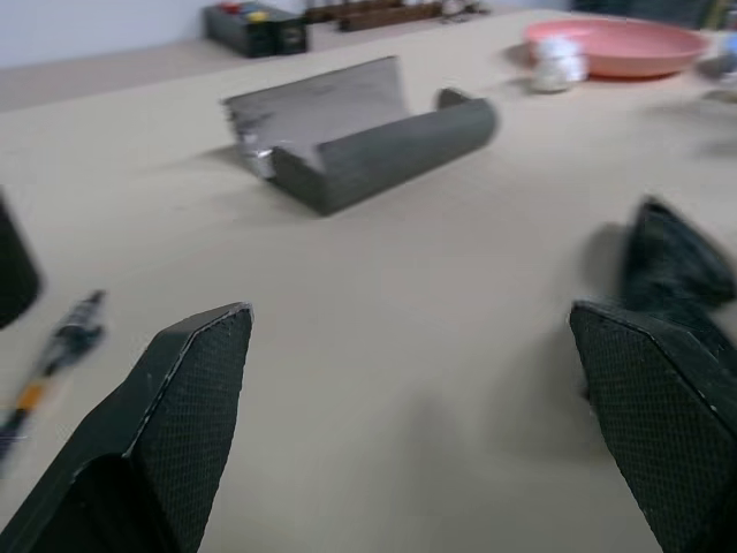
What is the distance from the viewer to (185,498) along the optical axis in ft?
0.216

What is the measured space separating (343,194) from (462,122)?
110mm

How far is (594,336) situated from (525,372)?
0.064 metres

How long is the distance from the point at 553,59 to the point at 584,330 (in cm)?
40.0

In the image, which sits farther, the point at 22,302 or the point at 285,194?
the point at 285,194

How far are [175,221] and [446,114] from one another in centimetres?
17.8

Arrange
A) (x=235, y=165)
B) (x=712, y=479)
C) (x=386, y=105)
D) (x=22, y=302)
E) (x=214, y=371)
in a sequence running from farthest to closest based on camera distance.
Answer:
(x=386, y=105), (x=235, y=165), (x=22, y=302), (x=214, y=371), (x=712, y=479)

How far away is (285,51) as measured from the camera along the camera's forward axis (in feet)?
1.771

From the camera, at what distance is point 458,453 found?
0.129 m

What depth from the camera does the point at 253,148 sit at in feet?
0.959

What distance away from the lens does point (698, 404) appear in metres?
0.061

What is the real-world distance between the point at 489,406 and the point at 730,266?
5.30 inches

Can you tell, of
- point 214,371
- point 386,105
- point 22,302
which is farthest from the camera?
point 386,105

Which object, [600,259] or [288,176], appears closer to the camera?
[600,259]

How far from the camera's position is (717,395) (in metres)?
0.061

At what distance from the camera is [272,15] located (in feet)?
1.825

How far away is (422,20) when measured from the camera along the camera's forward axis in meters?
0.684

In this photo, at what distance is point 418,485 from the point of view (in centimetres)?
12.0

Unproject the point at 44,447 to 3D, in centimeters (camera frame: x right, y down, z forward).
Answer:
(-9.6, 5.0, 13.3)

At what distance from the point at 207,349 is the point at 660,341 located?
7.4 centimetres

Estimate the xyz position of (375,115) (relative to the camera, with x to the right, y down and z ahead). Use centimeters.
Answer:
(0.7, -12.3, 34.3)

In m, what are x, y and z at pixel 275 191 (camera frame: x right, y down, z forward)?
(-0.051, -0.049, 0.257)

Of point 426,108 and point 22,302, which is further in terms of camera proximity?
point 426,108
